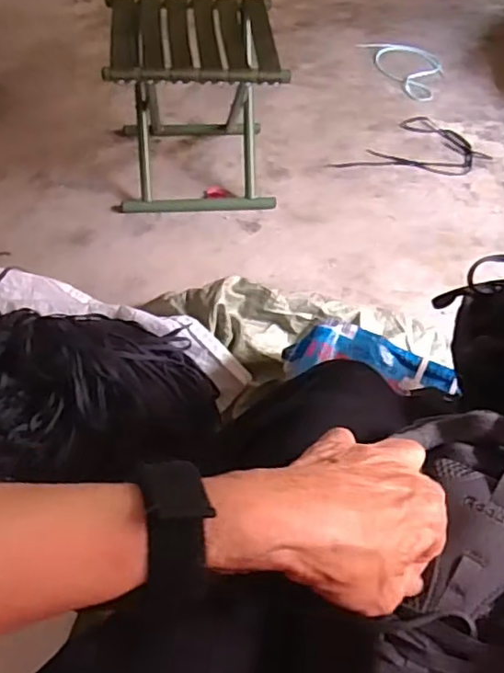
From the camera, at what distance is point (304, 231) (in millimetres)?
1215

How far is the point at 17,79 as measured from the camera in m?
1.48

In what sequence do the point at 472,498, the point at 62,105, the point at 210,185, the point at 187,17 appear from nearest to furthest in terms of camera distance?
1. the point at 472,498
2. the point at 187,17
3. the point at 210,185
4. the point at 62,105

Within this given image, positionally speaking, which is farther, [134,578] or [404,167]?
[404,167]

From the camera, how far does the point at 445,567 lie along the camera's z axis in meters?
0.32

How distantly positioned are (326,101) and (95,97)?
0.56 m

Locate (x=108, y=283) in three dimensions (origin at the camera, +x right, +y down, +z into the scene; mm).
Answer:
(-261, -97, 1109)

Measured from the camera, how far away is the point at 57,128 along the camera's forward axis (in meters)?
1.38

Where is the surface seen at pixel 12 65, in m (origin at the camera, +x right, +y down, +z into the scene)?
(-0.597, -0.676, 1.500)

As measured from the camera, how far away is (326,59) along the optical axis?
1.57m

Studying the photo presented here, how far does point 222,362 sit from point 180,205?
441 mm

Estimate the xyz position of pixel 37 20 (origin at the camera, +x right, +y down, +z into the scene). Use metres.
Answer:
(-0.579, -0.852, 1.617)

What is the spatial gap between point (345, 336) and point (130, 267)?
0.50 meters

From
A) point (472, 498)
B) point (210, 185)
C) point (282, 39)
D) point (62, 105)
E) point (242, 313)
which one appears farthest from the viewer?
point (282, 39)

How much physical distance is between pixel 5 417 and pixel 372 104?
1124 millimetres

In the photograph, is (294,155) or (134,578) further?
(294,155)

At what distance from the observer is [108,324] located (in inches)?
36.67

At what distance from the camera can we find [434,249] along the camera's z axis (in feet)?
3.97

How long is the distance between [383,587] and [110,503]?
0.12m

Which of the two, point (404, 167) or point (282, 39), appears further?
point (282, 39)

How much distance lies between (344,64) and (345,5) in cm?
37.1

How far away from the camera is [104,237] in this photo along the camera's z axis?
3.891 ft

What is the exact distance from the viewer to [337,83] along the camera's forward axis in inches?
59.43
